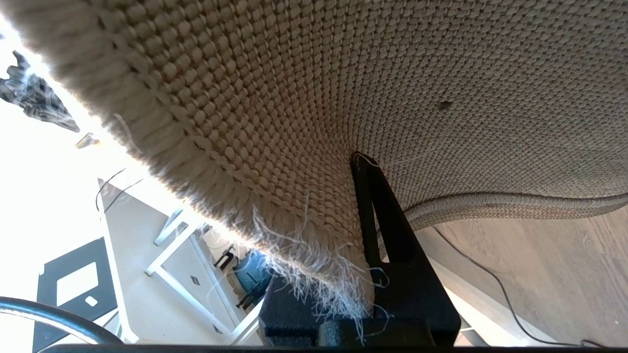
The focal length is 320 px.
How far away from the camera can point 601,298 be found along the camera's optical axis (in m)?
0.59

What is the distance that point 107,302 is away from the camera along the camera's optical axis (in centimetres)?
81.1

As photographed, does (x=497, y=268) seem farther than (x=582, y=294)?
Yes

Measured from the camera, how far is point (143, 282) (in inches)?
36.43

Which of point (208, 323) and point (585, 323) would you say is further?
point (208, 323)

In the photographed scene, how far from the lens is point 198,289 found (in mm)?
1128

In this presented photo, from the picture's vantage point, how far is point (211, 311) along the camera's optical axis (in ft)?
3.53

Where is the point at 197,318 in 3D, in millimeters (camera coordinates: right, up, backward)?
(-365, -426, -1010)

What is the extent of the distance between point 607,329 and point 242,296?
3.828 ft

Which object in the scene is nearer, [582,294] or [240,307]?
[582,294]

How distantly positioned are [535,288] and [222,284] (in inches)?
42.53

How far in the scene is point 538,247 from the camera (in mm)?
616

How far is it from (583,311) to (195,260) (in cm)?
120.7

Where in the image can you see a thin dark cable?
[504, 291]

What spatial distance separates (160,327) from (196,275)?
0.37 m

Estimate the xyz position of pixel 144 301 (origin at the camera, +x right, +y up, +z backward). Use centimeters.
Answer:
(-45.7, -31.8, -86.3)

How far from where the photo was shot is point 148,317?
2.712ft

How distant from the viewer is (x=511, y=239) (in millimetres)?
685
